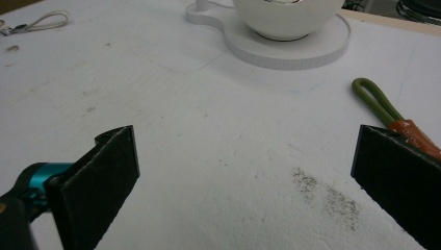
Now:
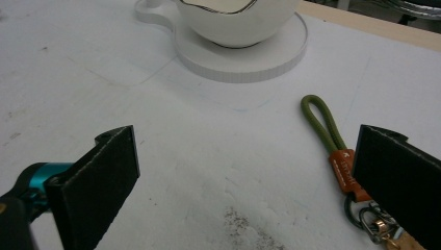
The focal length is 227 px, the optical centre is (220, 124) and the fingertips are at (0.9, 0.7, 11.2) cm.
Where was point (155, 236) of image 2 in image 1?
[229, 191]
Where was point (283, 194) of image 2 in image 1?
[346, 158]
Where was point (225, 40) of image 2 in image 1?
[277, 31]
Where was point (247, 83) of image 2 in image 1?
[297, 70]
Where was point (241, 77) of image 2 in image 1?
[293, 63]
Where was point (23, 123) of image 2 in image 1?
[96, 100]
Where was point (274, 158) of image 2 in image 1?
[332, 130]
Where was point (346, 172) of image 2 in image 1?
[409, 138]
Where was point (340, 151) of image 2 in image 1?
[399, 121]
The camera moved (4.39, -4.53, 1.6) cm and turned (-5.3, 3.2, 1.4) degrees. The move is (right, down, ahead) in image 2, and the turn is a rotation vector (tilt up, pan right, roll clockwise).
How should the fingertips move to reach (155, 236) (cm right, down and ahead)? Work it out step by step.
Same point in image 1: (229, 191)
Lens distortion: small
With the camera's turn undone = (229, 191) rotated by (5.3, -3.2, -1.4) degrees = (218, 169)
Disparity in y = 169 - 236 = -67 px
Pixels from centre = 169 - 124 = 45 px
Depth = (focal length × move down - pixels from centre × move ahead) / disparity = (227 × (-4.53) - 45 × 1.6) / (-67) = (-1028.31 - 72) / (-67) = -1100.31 / (-67) = 16.4 cm
Right of the camera = (x - centre x) × depth / focal length = (155 - 220) × 16.4 / 227 = -4.7 cm
Down from the camera = (y - centre y) × depth / focal length = (236 - 124) × 16.4 / 227 = 8.1 cm
Offset = (right, down, depth) - fingertips = (-4.7, 8.1, 16.4) - (0.9, 0.7, 11.2) = (-5.6, 7.4, 5.2) cm
Would closing now pinch that exact spot? no
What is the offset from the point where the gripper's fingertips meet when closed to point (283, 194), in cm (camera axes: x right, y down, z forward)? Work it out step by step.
Same point in image 1: (346, 158)
Lens distortion: small
With the camera's turn undone = (346, 158) rotated by (5.3, -3.2, -1.4) degrees = (329, 133)
Disparity in y = 133 - 194 = -61 px
Pixels from centre = 133 - 124 = 9 px
Depth = (focal length × move down - pixels from centre × move ahead) / disparity = (227 × (-4.53) - 9 × 1.6) / (-61) = (-1028.31 - 14.4) / (-61) = -1042.71 / (-61) = 17.1 cm
Right of the camera = (x - centre x) × depth / focal length = (283 - 220) × 17.1 / 227 = 4.7 cm
Down from the camera = (y - centre y) × depth / focal length = (194 - 124) × 17.1 / 227 = 5.3 cm
Offset = (right, down, depth) - fingertips = (4.7, 5.3, 17.1) - (0.9, 0.7, 11.2) = (3.8, 4.6, 5.9) cm
Would closing now pinch that exact spot? no
